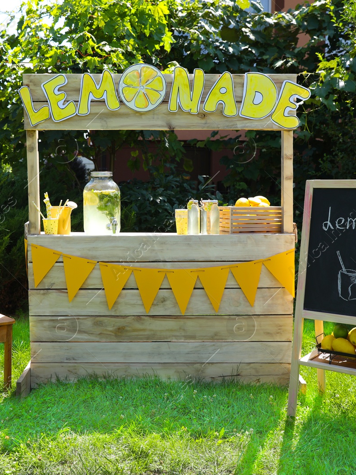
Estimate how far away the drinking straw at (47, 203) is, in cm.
341.1
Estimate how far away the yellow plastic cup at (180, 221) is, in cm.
347.5
